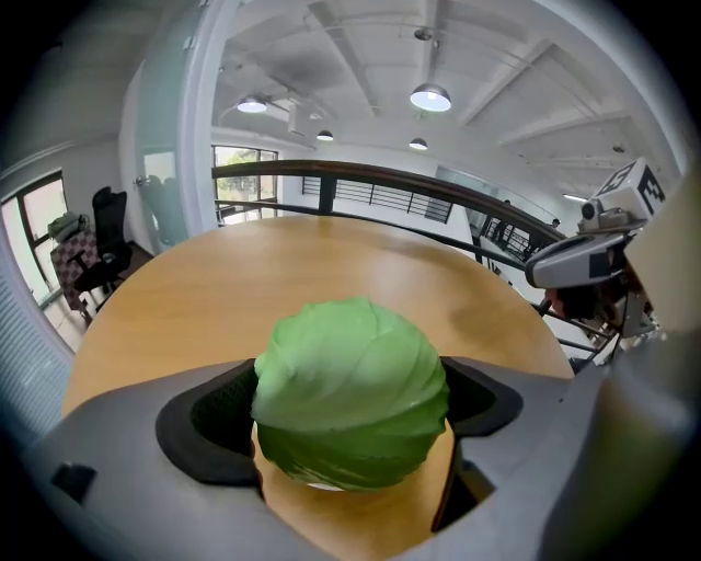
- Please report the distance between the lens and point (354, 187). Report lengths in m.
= 5.43
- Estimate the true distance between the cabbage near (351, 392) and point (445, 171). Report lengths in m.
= 7.14
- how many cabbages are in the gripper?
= just one
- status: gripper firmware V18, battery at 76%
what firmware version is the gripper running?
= the gripper is running firmware V18.
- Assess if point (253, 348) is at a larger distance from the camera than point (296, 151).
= Nope.
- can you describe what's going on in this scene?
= a gripper with dark pads is holding a green cabbage over a round-edged wooden table. behind it there's a dark railing and a bright white room with hanging lamps, and an office chair sits off to the left. another gripper-like device with a black and white marker is visible on the right.
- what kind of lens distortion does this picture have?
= strong fisheye, with dark corners
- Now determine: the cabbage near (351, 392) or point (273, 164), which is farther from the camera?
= point (273, 164)
